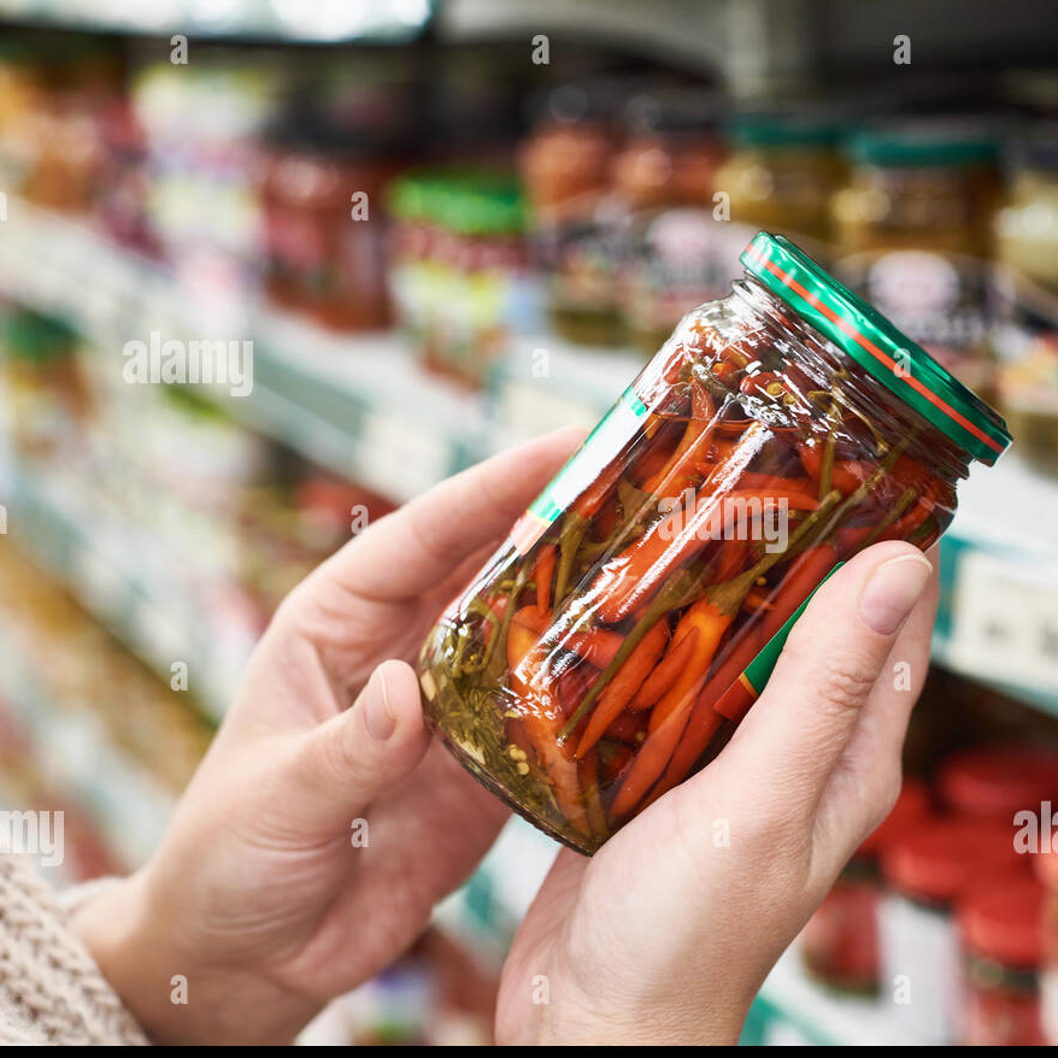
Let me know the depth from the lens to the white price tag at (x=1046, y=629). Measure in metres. 0.769 m
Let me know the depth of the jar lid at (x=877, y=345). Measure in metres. 0.618 m
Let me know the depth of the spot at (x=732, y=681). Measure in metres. 0.636 m
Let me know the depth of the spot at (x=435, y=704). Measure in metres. 0.661 m
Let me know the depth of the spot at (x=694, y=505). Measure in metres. 0.624 m
